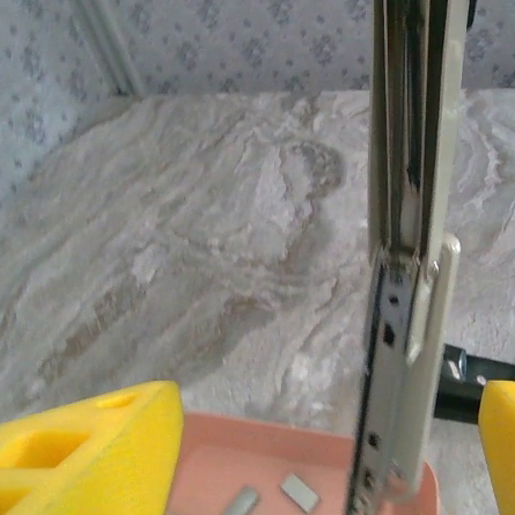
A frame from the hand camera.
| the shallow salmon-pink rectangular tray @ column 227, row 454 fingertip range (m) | 0.27 |
